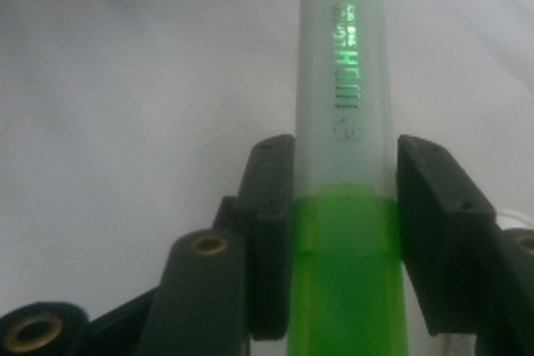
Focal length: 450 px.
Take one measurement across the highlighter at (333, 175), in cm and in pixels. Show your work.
Real span ≈ 1.9 cm
Endpoints: (294, 175), (394, 175)
Span in pixels = 394 - 294 = 100 px
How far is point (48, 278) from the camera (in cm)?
13.1
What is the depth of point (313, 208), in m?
0.080
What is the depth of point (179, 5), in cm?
21.2
